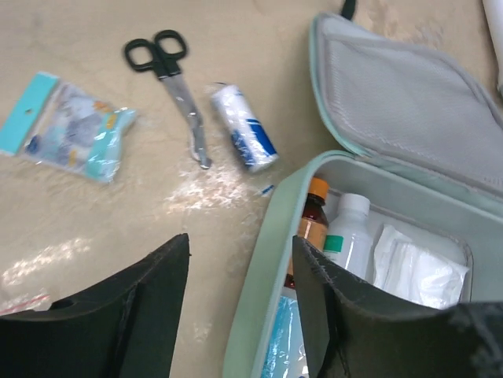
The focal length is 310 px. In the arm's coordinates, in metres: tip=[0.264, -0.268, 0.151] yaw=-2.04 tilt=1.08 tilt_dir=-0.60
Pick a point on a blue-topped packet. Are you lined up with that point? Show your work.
Blue-topped packet: pixel (58, 126)
Spot straight below the gripper: (209, 251)
Offset right in the picture ≈ -0.132 m
Offset up in the picture ≈ 0.101 m
Picture right, in the arm's axes = (cos(yaw), sin(yaw)) = (cos(-2.04), sin(-2.04)) = (-0.452, -0.892)
Picture up, in the arm's axes = (-sin(yaw), cos(yaw)) = (0.892, -0.452)
Move = offset right * picture right + offset up * picture up = -0.132 * (-0.452, -0.892) + 0.101 * (0.892, -0.452) = (0.150, 0.072) m
Target = tip + move = (0.264, -0.268) + (0.150, 0.072) = (0.414, -0.196) m
Length of the move = sqrt(0.150^2 + 0.072^2) = 0.166 m
Lined up (within 0.02 m)? 0.166 >= 0.02, so no
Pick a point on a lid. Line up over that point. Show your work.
Lid: pixel (355, 202)
Spot straight below the gripper: (209, 251)
Offset right in the picture ≈ 0.131 m
Offset up in the picture ≈ 0.044 m
Picture right, in the arm's axes = (cos(yaw), sin(yaw)) = (cos(-2.04), sin(-2.04)) = (-0.452, -0.892)
Picture up, in the arm's axes = (-sin(yaw), cos(yaw)) = (0.892, -0.452)
Move = offset right * picture right + offset up * picture up = 0.131 * (-0.452, -0.892) + 0.044 * (0.892, -0.452) = (-0.020, -0.137) m
Target = tip + move = (0.264, -0.268) + (-0.020, -0.137) = (0.244, -0.405) m
Length of the move = sqrt((-0.020)^2 + (-0.137)^2) = 0.138 m
Lined up to begin with (within 0.02 m)? 0.138 >= 0.02, so no
